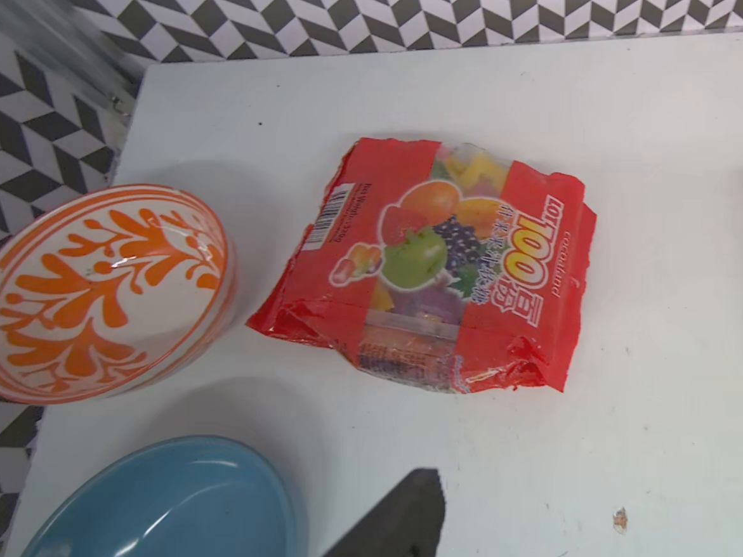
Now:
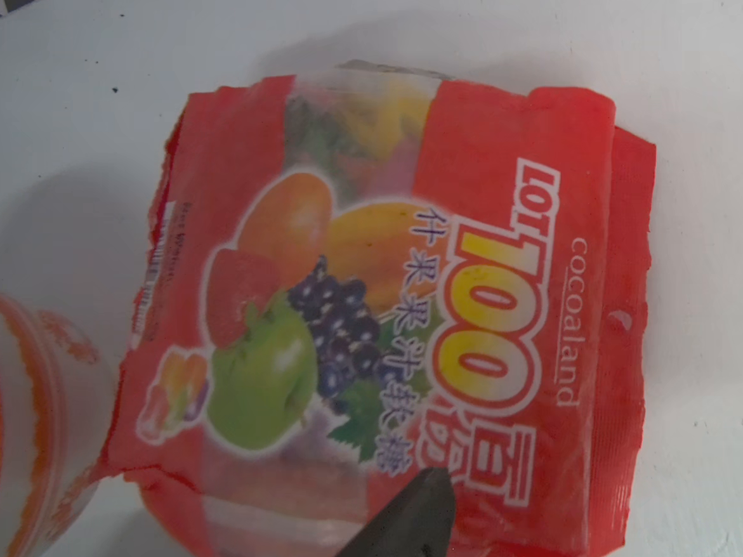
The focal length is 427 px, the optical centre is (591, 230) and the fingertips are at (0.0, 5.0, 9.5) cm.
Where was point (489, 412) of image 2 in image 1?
[525, 286]
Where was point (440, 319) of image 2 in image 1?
[508, 246]
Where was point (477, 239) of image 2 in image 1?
[526, 221]
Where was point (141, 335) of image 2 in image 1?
[322, 240]
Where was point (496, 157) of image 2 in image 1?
[537, 192]
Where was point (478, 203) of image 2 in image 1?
[528, 207]
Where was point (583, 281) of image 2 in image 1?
[567, 249]
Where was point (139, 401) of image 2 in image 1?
[330, 266]
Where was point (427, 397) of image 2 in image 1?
[499, 275]
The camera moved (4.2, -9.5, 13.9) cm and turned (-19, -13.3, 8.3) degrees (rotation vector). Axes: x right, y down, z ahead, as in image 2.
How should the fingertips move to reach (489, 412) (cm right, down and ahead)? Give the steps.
Same point in image 1: (525, 286)
Lens distortion: small
With the camera's turn undone = (525, 286) rotated by (19, 13.3, -8.3) degrees = (623, 145)
Shift in y = 145 - 412 = -267 px
Pixels from centre = 145 - 230 = -85 px
Depth = (focal length * move down - pixels from centre * move ahead) / shift = (427 * (-9.5) - (-85) * 13.9) / (-267) = (-4056.5 - (-1181.5)) / (-267) = -2875 / (-267) = 10.8 cm
Right of the camera: about -2.6 cm
Down from the camera: about 4.3 cm
From the fingertips = (right, down, depth) - fingertips = (-2.6, 4.3, 10.8) - (0.0, 5.0, 9.5) = (-2.6, -0.7, 1.3) cm
Between the fingers? maybe
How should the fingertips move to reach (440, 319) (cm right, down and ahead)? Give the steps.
Same point in image 1: (508, 246)
Lens distortion: small
With the camera's turn undone = (508, 246) rotated by (19, 13.3, -8.3) degrees = (600, 107)
Shift in y = 107 - 319 = -212 px
Pixels from centre = 107 - 230 = -123 px
Depth = (focal length * move down - pixels from centre * move ahead) / shift = (427 * (-9.5) - (-123) * 13.9) / (-212) = (-4056.5 - (-1709.7)) / (-212) = -2346.8 / (-212) = 11.1 cm
Right of the camera = (x - centre x) * depth / focal length = (440 - 591) * 11.1 / 427 = -3.9 cm
Down from the camera = (y - centre y) * depth / focal length = (319 - 230) * 11.1 / 427 = 2.3 cm
From the fingertips = (right, down, depth) - fingertips = (-3.9, 2.3, 11.1) - (0.0, 5.0, 9.5) = (-3.9, -2.7, 1.6) cm
Between the fingers? no
